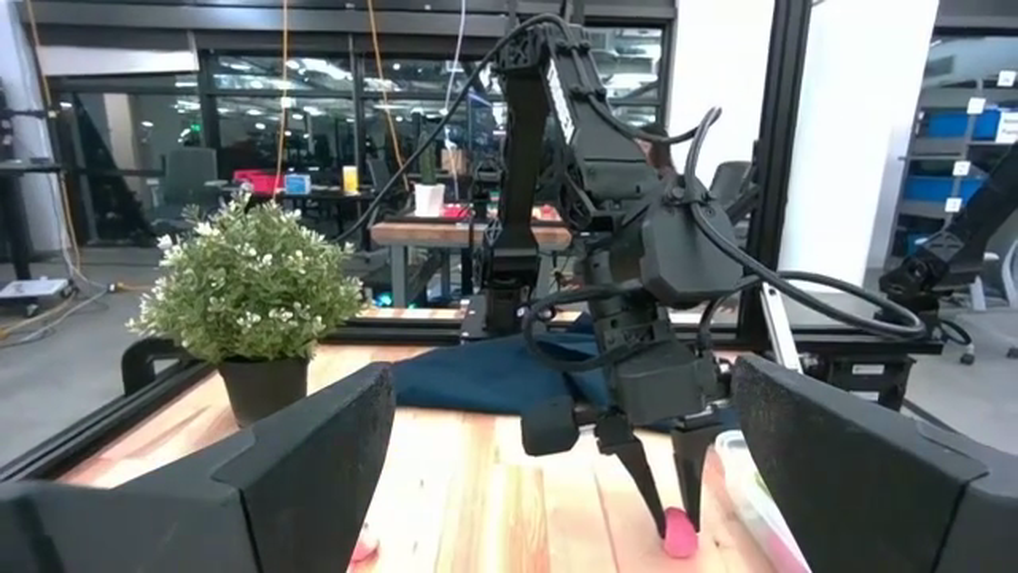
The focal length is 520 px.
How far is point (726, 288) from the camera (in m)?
0.307
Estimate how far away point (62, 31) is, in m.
4.088
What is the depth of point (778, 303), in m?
0.725
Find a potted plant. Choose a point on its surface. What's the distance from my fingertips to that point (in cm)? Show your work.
Where the fingertips would meet: at (562, 382), depth ≈ 11.0 cm
Potted plant: at (252, 293), depth ≈ 43.5 cm
Ahead = object depth − fingertip depth = 43.5 − 11.0 = 32.5 cm
Right of the fingertips ≈ -23.3 cm
Down from the fingertips ≈ -1.8 cm
Straight-line distance = √(ahead² + right² + down²) = √(32.5² + (-23.3)² + (-1.8)²) = 40.0 cm
